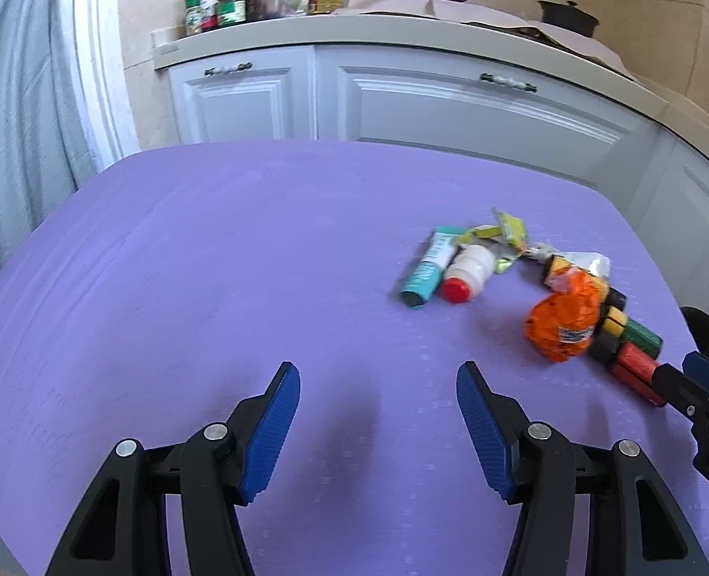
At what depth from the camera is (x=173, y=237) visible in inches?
9.83

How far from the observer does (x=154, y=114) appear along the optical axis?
23.91 inches

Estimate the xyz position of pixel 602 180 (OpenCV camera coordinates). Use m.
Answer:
(0.587, -0.263, 0.576)

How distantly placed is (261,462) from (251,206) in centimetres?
24.3

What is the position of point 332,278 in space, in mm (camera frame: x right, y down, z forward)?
(-15, -6, 214)

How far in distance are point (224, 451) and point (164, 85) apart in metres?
0.87

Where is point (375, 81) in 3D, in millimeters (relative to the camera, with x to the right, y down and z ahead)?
(35, -418, 559)

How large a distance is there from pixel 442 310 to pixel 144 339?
0.19 m

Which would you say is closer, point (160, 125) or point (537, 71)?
point (537, 71)

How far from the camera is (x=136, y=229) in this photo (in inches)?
10.31

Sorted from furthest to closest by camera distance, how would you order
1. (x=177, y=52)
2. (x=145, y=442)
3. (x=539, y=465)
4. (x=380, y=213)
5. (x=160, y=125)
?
(x=160, y=125)
(x=177, y=52)
(x=380, y=213)
(x=145, y=442)
(x=539, y=465)

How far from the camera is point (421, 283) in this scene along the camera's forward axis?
19.1 centimetres

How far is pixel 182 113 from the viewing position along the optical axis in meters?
0.64

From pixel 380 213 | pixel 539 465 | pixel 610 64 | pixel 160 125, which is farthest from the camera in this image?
pixel 160 125

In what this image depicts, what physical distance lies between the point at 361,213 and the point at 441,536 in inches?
9.35

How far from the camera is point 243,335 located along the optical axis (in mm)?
182

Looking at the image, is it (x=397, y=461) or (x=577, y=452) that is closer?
(x=577, y=452)

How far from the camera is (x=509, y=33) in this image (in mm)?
431

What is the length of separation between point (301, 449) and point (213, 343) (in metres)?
0.08

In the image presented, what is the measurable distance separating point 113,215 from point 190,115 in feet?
1.69

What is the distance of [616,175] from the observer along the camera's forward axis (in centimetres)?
55.1

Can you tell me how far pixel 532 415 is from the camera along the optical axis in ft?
0.47

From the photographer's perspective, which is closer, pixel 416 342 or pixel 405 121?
pixel 416 342
